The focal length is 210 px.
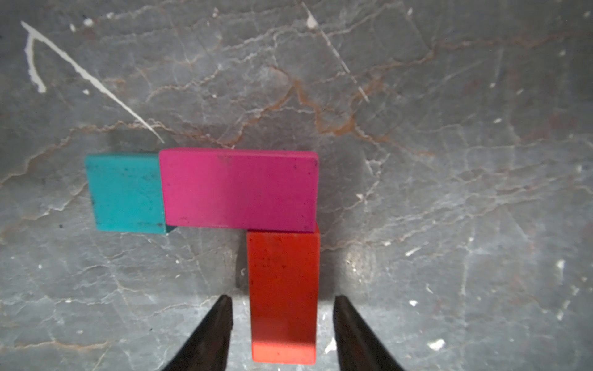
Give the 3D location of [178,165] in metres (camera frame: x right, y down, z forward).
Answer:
(-0.041, -0.007, 0.079)

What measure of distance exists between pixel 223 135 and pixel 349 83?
0.06m

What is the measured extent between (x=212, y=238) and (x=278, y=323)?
0.153 feet

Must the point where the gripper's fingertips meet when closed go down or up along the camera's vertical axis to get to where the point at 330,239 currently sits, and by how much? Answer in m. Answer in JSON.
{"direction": "up", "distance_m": 0.027}

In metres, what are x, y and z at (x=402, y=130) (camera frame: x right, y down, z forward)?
(0.048, -0.021, 0.087)

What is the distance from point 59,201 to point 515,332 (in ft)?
0.77

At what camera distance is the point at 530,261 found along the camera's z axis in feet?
0.32

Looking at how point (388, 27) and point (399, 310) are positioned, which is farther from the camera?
point (399, 310)

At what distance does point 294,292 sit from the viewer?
0.09 metres

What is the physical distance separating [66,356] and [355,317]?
16.7 cm

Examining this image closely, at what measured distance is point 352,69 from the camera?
0.08 m

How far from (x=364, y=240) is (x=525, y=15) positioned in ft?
0.33

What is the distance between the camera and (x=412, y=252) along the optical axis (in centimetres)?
9.8

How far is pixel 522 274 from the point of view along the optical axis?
9.7 centimetres

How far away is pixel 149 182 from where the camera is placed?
0.08m

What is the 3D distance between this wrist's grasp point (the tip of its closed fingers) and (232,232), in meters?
0.04

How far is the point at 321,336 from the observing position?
11.0cm

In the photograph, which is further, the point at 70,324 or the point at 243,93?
the point at 70,324

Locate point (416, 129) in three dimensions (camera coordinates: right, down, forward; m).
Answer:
(0.054, -0.022, 0.086)

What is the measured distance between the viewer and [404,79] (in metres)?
0.08

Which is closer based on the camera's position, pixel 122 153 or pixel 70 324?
pixel 122 153

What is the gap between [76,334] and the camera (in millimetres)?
117

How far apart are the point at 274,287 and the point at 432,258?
7.5cm

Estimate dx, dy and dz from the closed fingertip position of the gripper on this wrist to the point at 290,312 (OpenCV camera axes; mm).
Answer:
(1, 0, -7)

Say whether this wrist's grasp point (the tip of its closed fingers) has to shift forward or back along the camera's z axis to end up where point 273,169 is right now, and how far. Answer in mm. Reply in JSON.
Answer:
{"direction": "back", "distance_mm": 17}
